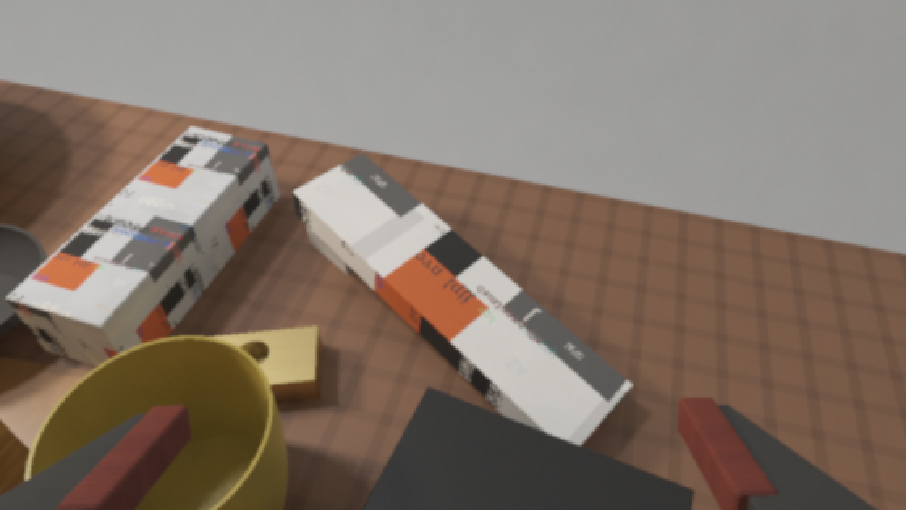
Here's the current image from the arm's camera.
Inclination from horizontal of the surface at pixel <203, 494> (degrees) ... 0
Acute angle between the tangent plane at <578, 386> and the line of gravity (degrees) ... 82
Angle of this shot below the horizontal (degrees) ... 48
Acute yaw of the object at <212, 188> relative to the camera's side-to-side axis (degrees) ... 71
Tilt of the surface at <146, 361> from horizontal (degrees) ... 89
